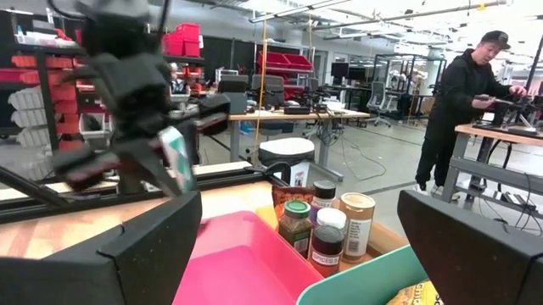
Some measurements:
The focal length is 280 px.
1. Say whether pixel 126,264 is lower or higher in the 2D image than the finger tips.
Lower
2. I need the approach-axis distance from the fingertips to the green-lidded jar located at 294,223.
27.8 cm
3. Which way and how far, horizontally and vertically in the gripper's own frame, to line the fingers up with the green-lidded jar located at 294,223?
Right by 2.4 cm / down by 20.2 cm
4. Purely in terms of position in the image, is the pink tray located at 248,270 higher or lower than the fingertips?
Lower
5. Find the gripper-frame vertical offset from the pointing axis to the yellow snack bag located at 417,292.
Down by 20.0 cm
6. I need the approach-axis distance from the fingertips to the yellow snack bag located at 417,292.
13.9 cm
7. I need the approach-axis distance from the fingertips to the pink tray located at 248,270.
26.1 cm
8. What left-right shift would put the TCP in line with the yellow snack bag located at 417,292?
Right by 15.3 cm
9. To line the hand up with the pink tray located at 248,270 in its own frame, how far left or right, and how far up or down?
Left by 5.2 cm / down by 28.3 cm
